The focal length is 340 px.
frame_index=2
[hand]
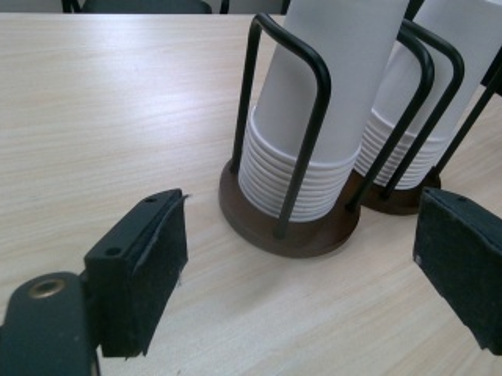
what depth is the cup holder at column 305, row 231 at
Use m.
0.227 m

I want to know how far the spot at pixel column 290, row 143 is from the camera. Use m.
0.191 m

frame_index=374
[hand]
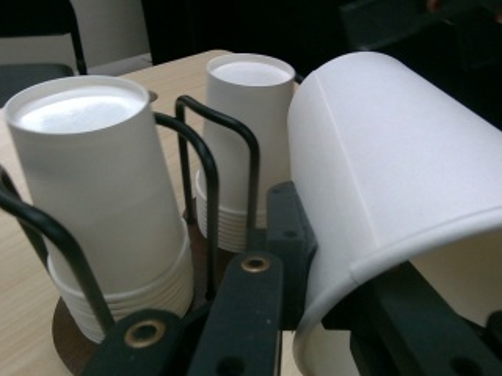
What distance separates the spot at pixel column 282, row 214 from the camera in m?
0.089 m

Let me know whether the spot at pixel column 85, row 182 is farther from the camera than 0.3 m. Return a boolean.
False

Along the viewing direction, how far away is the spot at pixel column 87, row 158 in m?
0.133 m

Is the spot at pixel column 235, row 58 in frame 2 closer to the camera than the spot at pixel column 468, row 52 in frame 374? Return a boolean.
False

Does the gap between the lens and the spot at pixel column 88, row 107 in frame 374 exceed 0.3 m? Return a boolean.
False

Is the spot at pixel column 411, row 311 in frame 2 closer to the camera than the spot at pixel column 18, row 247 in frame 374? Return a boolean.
True

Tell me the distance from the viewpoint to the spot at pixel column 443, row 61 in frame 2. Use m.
0.207 m

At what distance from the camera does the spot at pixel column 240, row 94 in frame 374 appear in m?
0.192 m

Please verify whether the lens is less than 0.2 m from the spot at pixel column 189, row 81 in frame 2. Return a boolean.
False

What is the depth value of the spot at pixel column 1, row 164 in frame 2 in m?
0.239 m

